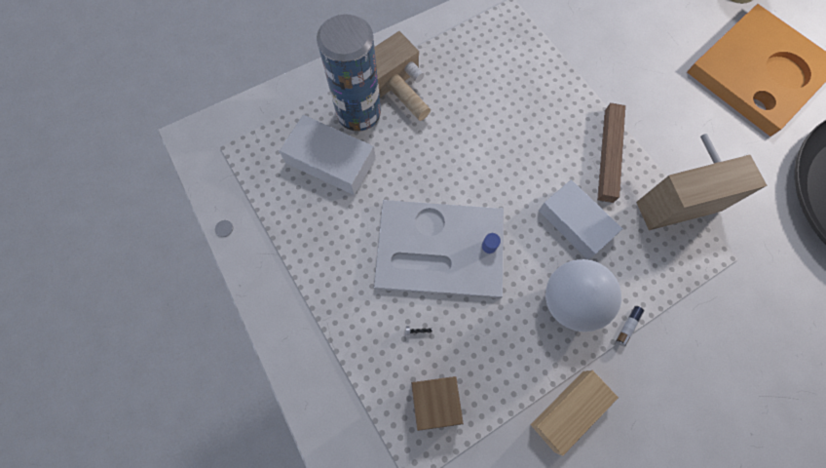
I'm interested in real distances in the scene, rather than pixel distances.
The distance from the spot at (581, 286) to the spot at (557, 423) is 5.1 inches.
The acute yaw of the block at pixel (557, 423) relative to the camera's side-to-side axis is 41 degrees.
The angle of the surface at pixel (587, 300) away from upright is 67 degrees.
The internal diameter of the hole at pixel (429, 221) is 1.3 inches.
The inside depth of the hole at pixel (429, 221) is 0.2 inches.
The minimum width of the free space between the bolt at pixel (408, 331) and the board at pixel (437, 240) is 1.4 inches.
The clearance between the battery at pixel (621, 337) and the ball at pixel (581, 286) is 1.1 inches.
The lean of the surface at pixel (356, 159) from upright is 90 degrees.
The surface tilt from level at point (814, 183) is 0 degrees.
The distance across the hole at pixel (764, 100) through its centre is 1.1 inches.
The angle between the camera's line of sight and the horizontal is 72 degrees.
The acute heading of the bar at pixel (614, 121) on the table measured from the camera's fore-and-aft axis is 10 degrees.
